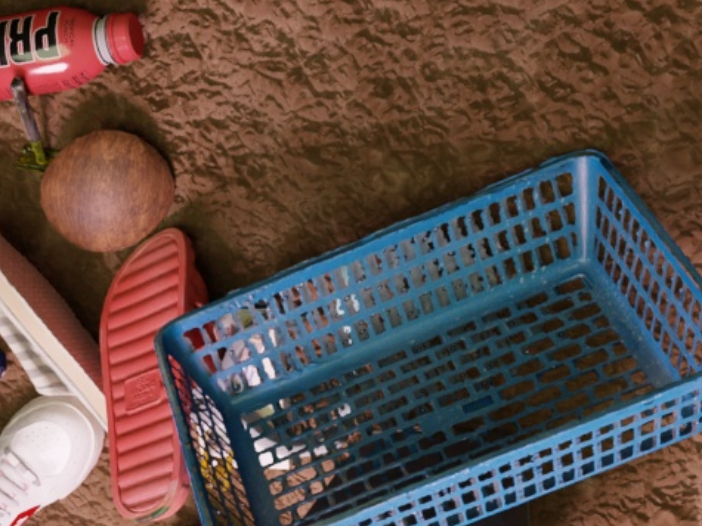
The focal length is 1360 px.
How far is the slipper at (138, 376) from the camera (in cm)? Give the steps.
Edge pixels: (164, 229), (134, 519)
Actual size across the line of sight ≈ 23.7 cm
Size in pixels = √((164 − 134)² + (519 − 229)²) = 292 px
Depth = focal length × actual size / size in pixels = 1360 × 23.7 / 292 = 110.4 cm
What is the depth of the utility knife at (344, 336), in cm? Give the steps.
Edge pixels: (353, 272), (338, 413)
Actual size across the line of sight ≈ 11.7 cm
Size in pixels = √((353 − 338)² + (413 − 272)²) = 142 px
Depth = focal length × actual size / size in pixels = 1360 × 11.7 / 142 = 112.1 cm
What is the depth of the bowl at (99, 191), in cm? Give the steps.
Edge pixels: (40, 191), (174, 191)
Actual size across the line of sight ≈ 10.9 cm
Size in pixels = 174 − 40 = 134 px
Depth = focal length × actual size / size in pixels = 1360 × 10.9 / 134 = 110.6 cm
